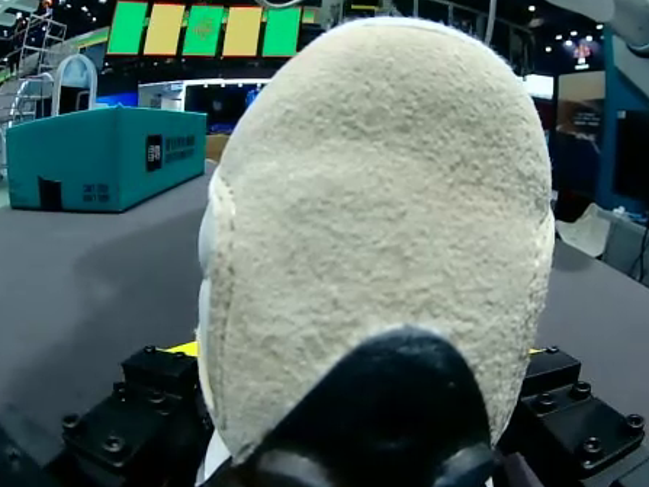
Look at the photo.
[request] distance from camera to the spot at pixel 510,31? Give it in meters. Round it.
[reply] 1.9
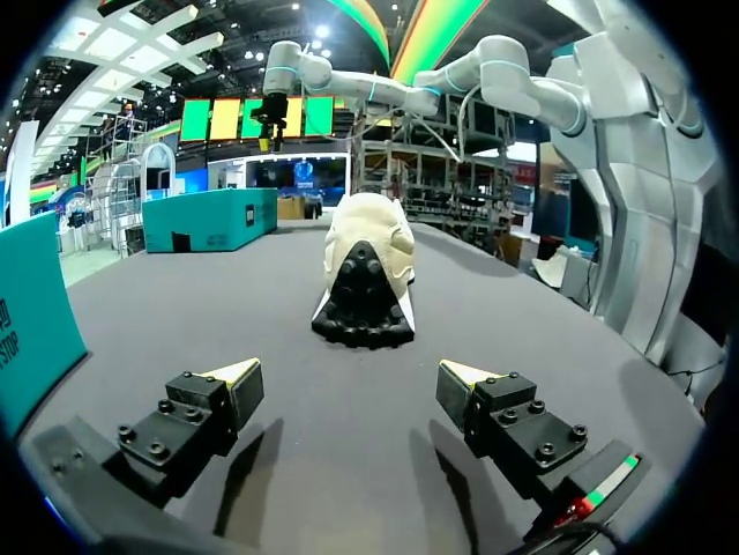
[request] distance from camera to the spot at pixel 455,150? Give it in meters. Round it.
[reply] 2.4
